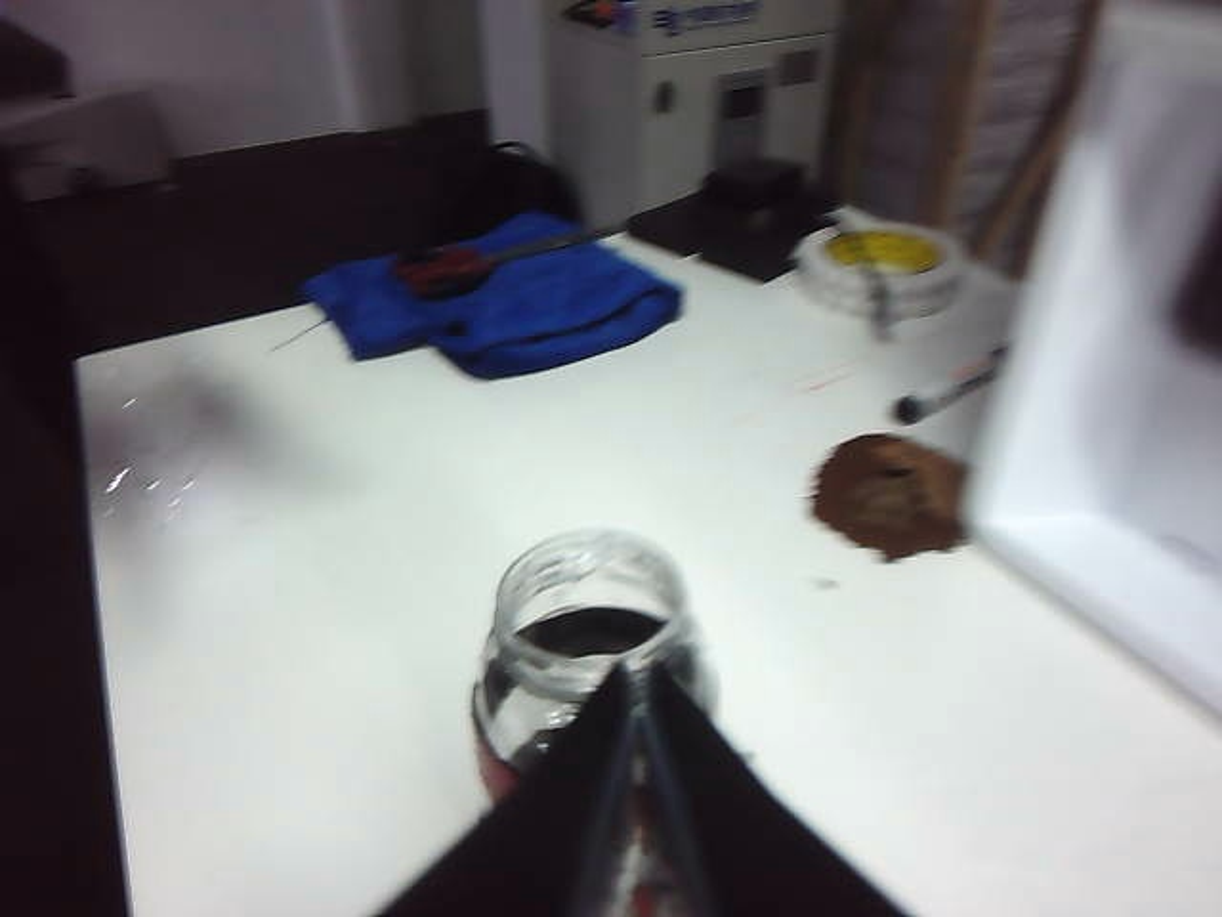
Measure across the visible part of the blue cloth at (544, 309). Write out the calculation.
Physical size ≈ 23.4 cm
Edge pixels: (335, 323), (678, 301)
Size in the image = sqrt((678 - 335)^2 + (323 - 301)^2) = 344 px
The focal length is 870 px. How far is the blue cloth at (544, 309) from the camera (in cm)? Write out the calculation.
Distance = focal length * physical size / size in the image = 870 * 23.4 / 344 = 59.2 cm
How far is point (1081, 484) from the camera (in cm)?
38.8
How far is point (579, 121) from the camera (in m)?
1.956
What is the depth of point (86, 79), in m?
2.975
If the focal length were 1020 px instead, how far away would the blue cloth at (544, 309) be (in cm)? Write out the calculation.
Distance = focal length * physical size / size in the image = 1020 * 23.4 / 344 = 69.4 cm
